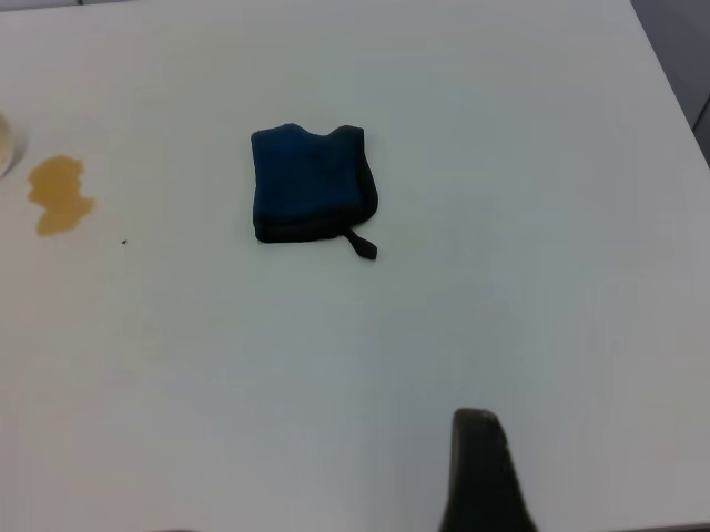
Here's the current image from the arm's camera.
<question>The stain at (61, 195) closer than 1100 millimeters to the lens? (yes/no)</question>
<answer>Yes</answer>
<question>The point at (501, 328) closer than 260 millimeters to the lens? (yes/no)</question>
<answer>No</answer>
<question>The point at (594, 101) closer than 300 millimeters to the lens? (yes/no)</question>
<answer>No</answer>
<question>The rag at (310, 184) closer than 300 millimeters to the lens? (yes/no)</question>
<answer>No</answer>
